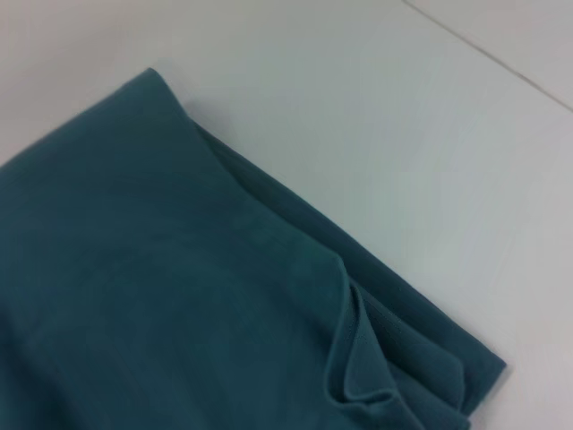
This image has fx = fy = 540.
Distance of the spot at pixel 207,173 from the lens?
Answer: About 30.8 centimeters.
From this vantage point, how far off is the shirt located at 180,296?
Answer: About 27.4 centimeters.
Which is farther out, the spot at pixel 190,90 or the spot at pixel 67,391?
Answer: The spot at pixel 190,90.
the depth at the spot at pixel 46,331?
Answer: About 26.2 centimeters.
How far does the spot at pixel 510,288 lie from the point of view of this shot?
Answer: About 29.8 centimeters.
depth of the spot at pixel 455,410
Answer: About 25.9 centimeters.
distance from camera to the spot at pixel 350,213?
Answer: About 31.6 centimeters.
